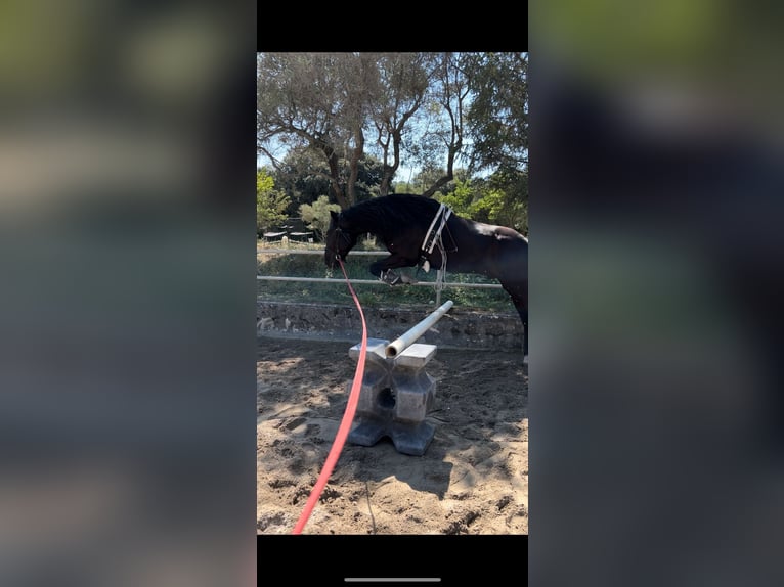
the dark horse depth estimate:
5.03 metres
